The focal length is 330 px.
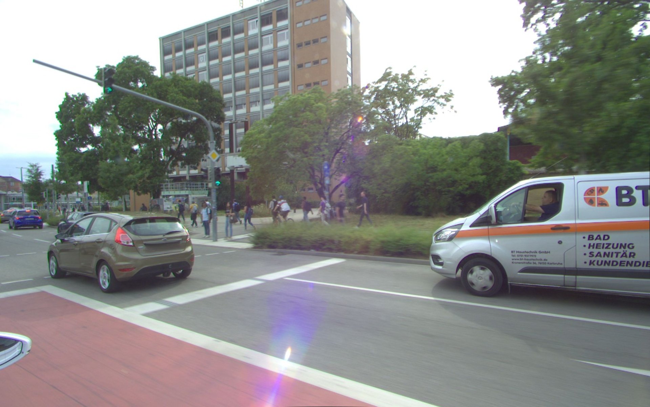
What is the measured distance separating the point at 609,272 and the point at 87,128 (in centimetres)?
5008

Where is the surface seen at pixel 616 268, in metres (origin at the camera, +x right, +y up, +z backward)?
(4.08, -0.80, -4.66)

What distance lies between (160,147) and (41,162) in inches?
583

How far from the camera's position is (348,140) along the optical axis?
23.3 meters

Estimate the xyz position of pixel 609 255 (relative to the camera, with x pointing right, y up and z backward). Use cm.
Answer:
(400, -61, -468)

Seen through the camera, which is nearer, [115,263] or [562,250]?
[562,250]

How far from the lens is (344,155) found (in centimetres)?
2087

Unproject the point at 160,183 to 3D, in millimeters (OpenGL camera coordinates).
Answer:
(-20299, 3085, -40898)

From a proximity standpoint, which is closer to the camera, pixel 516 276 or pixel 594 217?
pixel 594 217

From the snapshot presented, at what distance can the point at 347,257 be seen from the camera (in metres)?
9.79

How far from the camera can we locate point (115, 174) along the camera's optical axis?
1902 centimetres

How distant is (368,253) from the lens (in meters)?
10.0

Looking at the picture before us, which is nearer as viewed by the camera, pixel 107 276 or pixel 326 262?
pixel 107 276

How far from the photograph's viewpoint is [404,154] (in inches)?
696

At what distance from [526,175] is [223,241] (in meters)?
21.9

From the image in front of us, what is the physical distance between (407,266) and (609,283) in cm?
423

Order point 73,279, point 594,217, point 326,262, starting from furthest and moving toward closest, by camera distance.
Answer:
point 326,262
point 73,279
point 594,217

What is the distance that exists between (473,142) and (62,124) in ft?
161

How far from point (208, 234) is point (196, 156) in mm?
31709

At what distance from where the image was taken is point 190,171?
74116 millimetres

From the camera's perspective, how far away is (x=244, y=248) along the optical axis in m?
12.3

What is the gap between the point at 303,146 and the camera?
1854 centimetres

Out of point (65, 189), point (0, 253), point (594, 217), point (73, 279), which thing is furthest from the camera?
point (65, 189)
